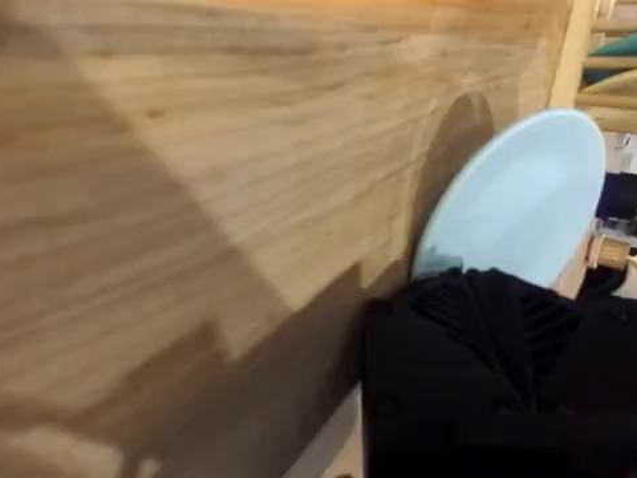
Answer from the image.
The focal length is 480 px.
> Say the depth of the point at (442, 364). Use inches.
5.0 in or so.
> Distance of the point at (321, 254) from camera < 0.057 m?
no
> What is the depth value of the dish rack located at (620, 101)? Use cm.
31.5 cm or so.
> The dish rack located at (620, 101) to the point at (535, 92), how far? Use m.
0.072 m
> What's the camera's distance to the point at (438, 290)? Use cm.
I'd estimate 16.3 cm.
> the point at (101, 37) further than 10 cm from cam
no
